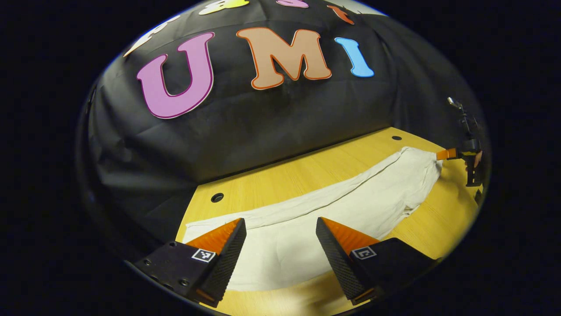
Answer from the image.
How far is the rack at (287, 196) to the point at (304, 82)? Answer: I can't find the rack in this picture.
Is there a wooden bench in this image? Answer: Yes
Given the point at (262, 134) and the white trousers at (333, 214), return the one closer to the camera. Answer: The white trousers at (333, 214)
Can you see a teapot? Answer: No
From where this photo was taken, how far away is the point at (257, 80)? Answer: Roughly 36.6 cm
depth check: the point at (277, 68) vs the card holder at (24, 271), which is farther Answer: The camera can't see the card holder from here.
